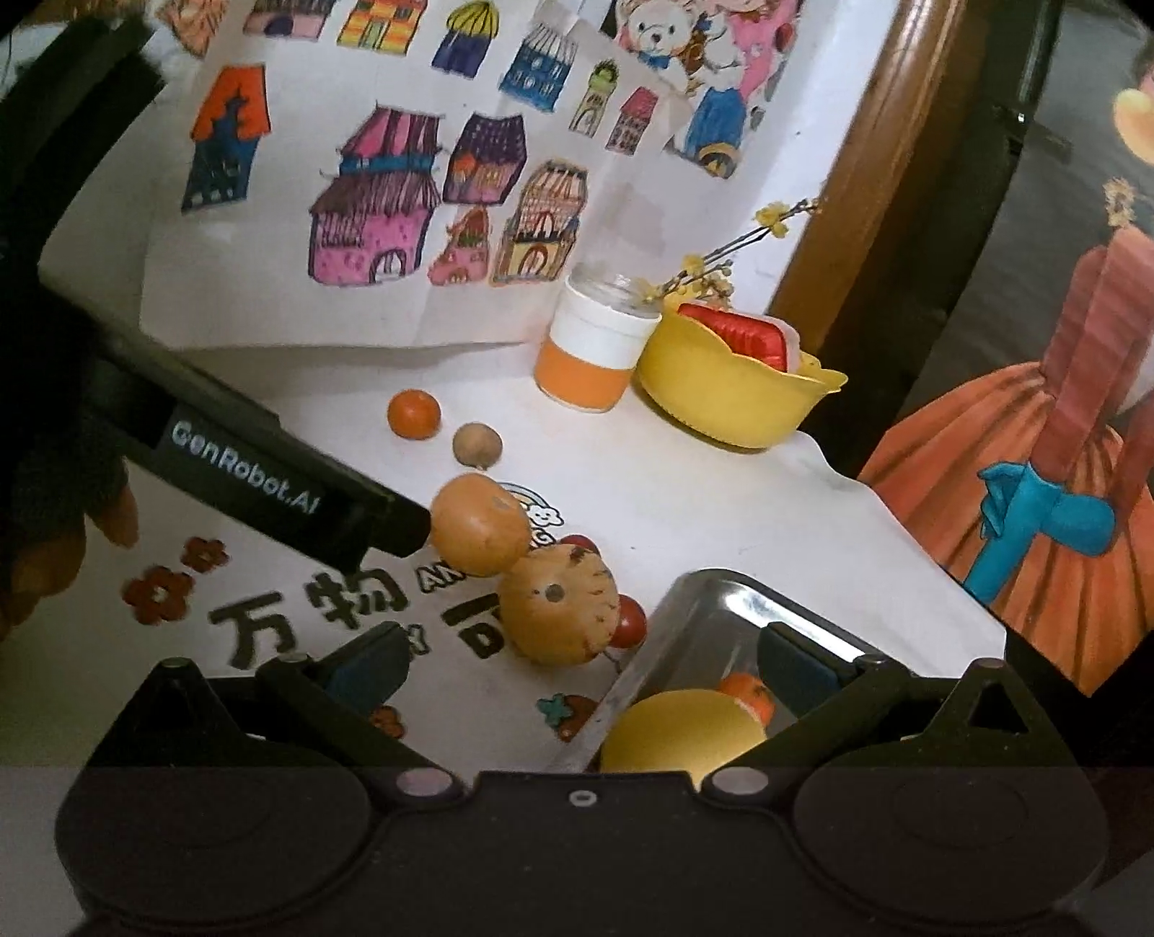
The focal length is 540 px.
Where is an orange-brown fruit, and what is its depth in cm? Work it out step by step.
Location: (559, 597)
Opposite edges: (553, 545), (565, 664)
Apparent span = sqrt((565 - 553)^2 + (664 - 545)^2) = 120 px
Actual span ≈ 4.8 cm
Depth = focal length * actual span / apparent span = 540 * 4.8 / 120 = 21.6 cm
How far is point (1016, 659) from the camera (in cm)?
62.9
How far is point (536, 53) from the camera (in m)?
0.253
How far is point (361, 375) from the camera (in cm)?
33.7
